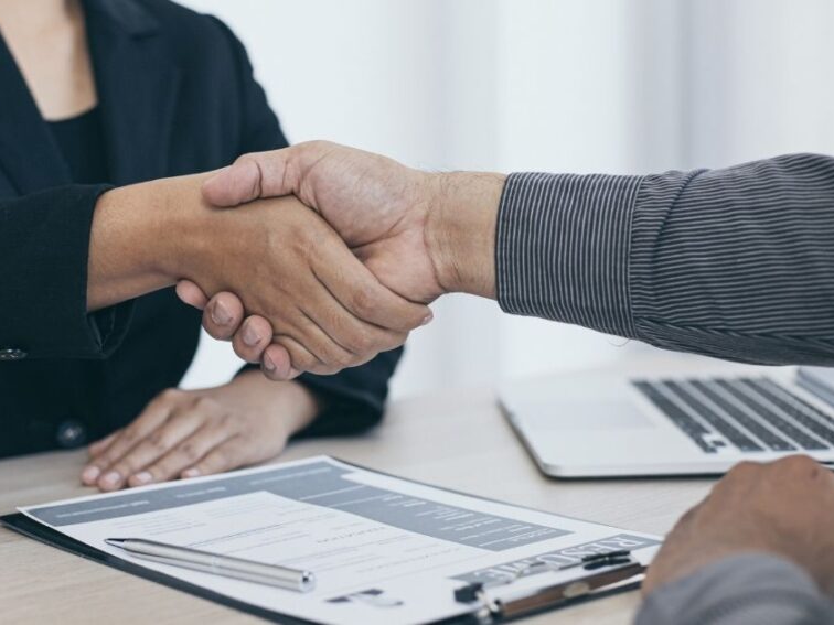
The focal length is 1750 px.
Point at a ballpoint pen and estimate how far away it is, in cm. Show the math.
Position in the image: (217, 564)
Edges: (105, 540), (314, 583)
Span in the image = √((314 − 105)² + (583 − 540)²) = 213 px
Physical span ≈ 9.6 cm
Depth = focal length × physical span / span in the image = 1750 × 9.6 / 213 = 78.9 cm
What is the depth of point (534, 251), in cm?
96.3
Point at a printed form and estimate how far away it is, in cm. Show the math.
Position in the image: (340, 537)
Edges: (20, 508), (650, 556)
Span in the image = √((650 − 20)² + (556 − 508)²) = 632 px
Physical span ≈ 30.5 cm
Depth = focal length × physical span / span in the image = 1750 × 30.5 / 632 = 84.5 cm
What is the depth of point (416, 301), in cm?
105.8
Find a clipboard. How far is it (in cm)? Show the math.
Position in the image: (470, 611)
Edges: (2, 525), (637, 586)
Span in the image = √((637 − 2)² + (586 − 525)²) = 638 px
Physical span ≈ 27.0 cm
Depth = focal length × physical span / span in the image = 1750 × 27.0 / 638 = 74.1 cm
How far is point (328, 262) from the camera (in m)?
1.040
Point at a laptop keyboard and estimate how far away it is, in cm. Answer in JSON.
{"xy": [747, 416], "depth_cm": 110.4}
